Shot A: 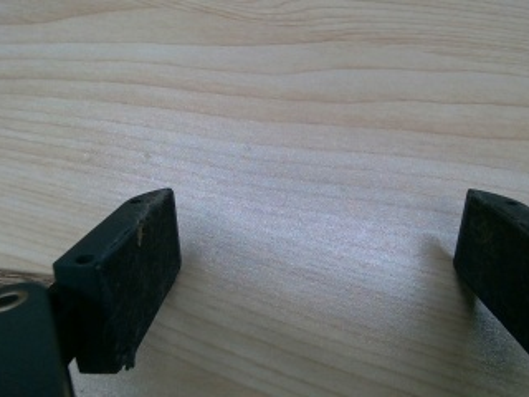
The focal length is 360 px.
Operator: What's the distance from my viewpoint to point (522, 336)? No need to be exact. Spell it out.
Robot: six centimetres
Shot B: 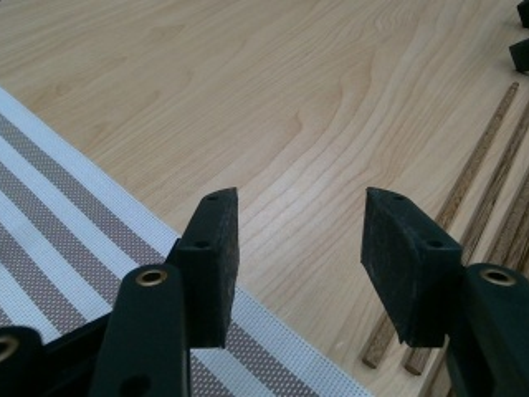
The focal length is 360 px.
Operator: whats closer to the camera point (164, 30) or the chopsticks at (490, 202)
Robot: the chopsticks at (490, 202)
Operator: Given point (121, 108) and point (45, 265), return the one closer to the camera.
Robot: point (45, 265)
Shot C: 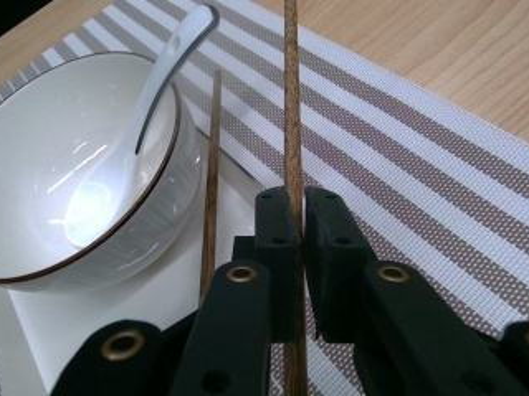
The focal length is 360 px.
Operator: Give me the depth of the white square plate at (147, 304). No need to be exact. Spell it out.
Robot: eighteen centimetres
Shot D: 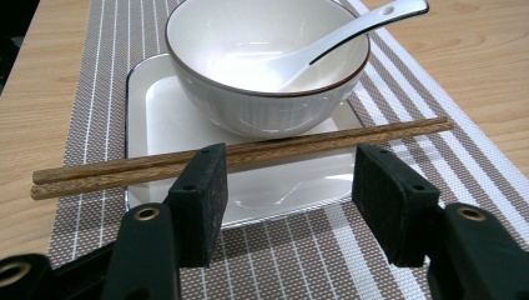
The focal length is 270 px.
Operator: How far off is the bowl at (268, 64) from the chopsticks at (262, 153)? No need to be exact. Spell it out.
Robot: seven centimetres
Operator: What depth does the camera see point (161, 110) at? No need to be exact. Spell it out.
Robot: twenty centimetres
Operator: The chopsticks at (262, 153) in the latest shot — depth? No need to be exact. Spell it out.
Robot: sixteen centimetres
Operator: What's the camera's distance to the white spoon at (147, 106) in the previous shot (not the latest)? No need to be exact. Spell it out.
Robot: fifteen centimetres
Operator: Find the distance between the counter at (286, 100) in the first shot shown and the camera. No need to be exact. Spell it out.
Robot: thirteen centimetres
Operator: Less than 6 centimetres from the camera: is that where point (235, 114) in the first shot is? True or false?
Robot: false
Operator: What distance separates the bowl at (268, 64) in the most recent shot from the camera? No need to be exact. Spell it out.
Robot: nineteen centimetres
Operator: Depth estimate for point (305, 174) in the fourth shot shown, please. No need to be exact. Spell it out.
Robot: eighteen centimetres
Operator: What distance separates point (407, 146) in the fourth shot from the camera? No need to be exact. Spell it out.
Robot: twenty centimetres
